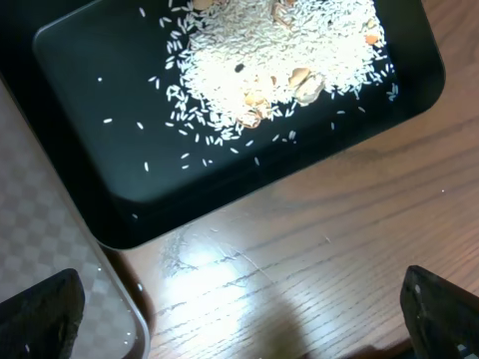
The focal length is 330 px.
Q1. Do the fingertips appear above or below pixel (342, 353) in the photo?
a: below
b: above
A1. b: above

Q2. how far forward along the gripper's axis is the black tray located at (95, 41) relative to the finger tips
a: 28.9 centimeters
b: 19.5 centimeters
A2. b: 19.5 centimeters

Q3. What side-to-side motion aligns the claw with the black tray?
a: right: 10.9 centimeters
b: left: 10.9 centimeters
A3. b: left: 10.9 centimeters

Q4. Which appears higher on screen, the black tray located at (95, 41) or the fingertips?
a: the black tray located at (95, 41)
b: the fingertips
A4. a: the black tray located at (95, 41)

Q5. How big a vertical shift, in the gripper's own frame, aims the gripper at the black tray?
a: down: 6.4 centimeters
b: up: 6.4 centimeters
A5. b: up: 6.4 centimeters

